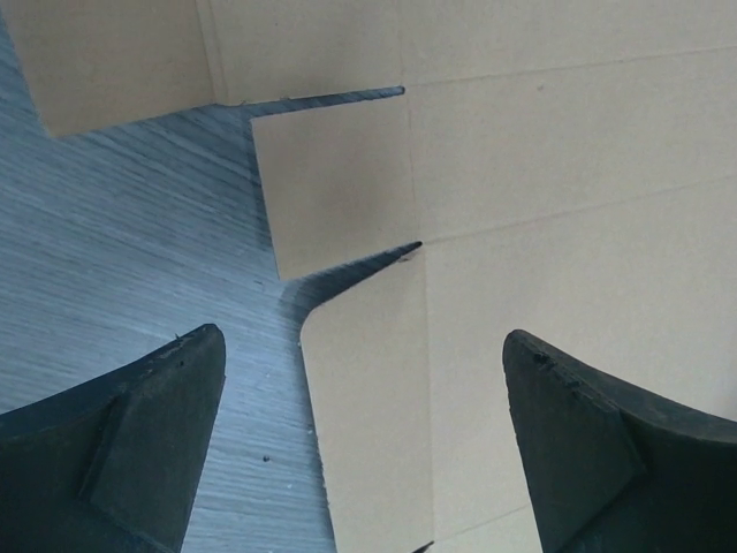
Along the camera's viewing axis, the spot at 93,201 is 0.154 m out.
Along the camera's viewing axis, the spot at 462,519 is 0.277 m out.
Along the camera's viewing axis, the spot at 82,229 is 0.156 m out.
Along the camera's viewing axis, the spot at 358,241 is 0.190 m out.
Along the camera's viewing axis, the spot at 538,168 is 0.207 m out.
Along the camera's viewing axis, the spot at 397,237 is 0.196 m out.
